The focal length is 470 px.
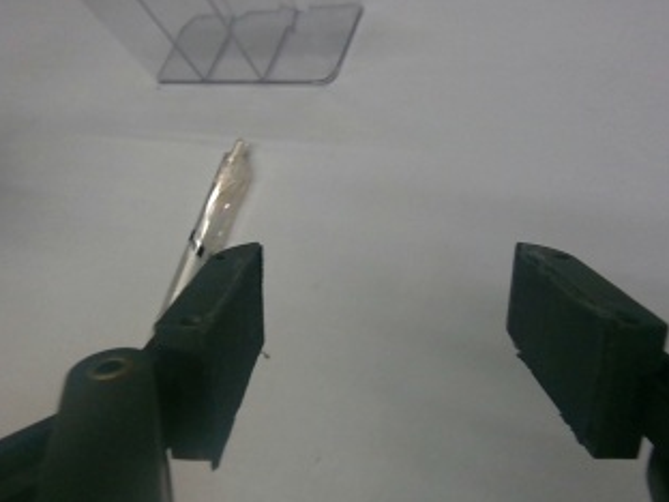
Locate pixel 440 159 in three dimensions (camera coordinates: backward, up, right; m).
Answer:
(-0.196, 0.039, 0.045)

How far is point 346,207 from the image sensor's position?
20.3 centimetres

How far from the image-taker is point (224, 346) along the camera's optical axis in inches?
3.02

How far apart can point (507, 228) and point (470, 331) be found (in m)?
0.042

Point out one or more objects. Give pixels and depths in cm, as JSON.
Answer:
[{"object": "box", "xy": [247, 33], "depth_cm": 23.4}, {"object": "pen", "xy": [219, 211], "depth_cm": 22.8}]

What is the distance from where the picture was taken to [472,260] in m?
0.173

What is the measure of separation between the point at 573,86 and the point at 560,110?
0.042 ft

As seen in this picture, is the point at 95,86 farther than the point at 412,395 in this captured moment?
Yes

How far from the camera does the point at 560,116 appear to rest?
0.186 metres

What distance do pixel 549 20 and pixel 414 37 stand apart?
63mm

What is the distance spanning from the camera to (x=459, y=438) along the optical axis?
149 mm

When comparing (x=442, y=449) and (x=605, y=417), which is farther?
(x=442, y=449)

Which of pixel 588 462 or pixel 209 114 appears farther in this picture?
pixel 209 114

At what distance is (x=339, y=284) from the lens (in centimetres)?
18.8

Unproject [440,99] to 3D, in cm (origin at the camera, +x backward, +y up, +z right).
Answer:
(-21.0, 6.9, 4.8)

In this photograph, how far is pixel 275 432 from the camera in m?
0.171

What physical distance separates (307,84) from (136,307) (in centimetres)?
14.0

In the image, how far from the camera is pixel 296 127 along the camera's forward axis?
23.4cm
